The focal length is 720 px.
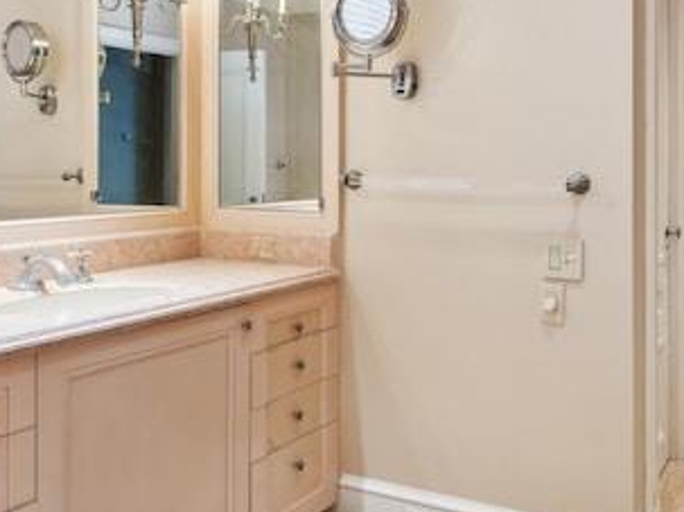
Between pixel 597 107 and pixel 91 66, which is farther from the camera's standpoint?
pixel 91 66

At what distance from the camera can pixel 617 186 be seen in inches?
79.2

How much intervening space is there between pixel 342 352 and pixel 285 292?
0.40 m

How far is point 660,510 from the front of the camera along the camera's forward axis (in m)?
2.55

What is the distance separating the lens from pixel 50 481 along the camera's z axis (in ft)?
6.00

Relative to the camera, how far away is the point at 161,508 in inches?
81.6

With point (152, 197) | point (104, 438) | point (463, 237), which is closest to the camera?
point (104, 438)

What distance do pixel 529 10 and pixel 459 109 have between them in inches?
15.3

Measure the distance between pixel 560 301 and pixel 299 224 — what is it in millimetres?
1018

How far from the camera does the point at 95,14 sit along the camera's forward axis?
107 inches

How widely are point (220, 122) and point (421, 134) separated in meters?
0.90

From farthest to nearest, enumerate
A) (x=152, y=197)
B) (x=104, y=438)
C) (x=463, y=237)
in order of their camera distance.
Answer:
(x=152, y=197) > (x=463, y=237) > (x=104, y=438)

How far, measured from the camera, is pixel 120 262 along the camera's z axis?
271 centimetres

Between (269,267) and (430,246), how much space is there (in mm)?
592

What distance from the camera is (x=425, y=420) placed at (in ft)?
8.19

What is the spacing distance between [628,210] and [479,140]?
1.74ft

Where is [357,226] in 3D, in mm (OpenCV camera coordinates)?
(65, -108, 2583)

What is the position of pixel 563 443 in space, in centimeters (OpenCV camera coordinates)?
(68, 58, 221)

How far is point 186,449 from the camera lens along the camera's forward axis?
212 cm

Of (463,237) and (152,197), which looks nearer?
(463,237)

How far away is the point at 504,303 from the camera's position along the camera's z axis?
2277 millimetres

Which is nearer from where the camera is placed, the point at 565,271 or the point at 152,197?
the point at 565,271

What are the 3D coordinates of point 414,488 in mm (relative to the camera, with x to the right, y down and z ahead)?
(259, 781, 2544)
